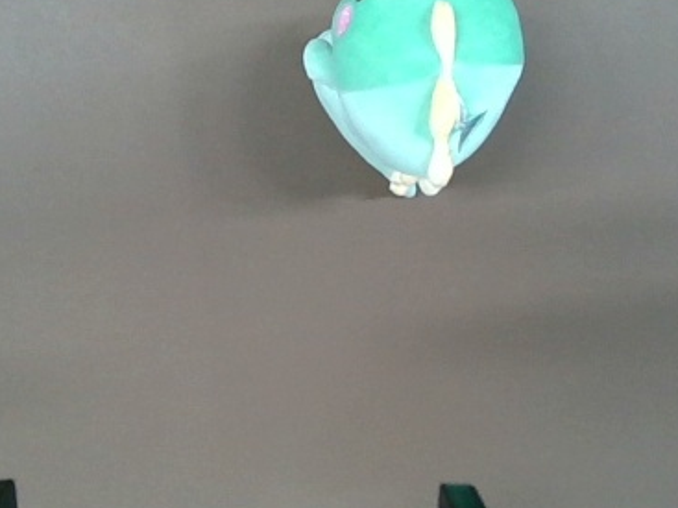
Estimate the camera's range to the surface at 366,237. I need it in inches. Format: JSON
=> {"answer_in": 22.2}
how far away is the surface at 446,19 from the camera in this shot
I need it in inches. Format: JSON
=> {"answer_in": 13.9}
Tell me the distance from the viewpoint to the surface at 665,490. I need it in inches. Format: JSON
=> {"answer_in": 24.7}
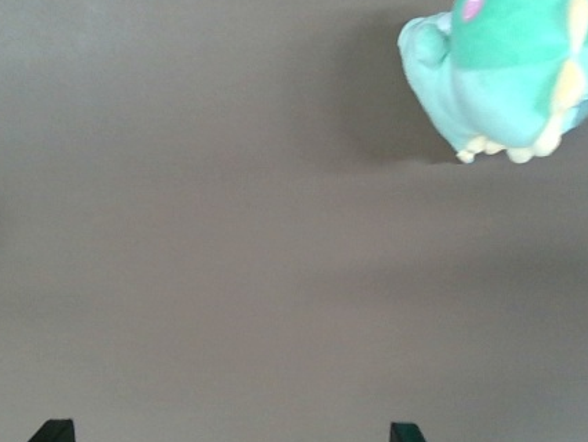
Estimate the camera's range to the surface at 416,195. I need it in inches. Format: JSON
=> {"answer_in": 20.5}
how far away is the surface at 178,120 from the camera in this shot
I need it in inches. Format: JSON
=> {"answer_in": 19.6}
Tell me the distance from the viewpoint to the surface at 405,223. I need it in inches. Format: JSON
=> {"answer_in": 20.8}
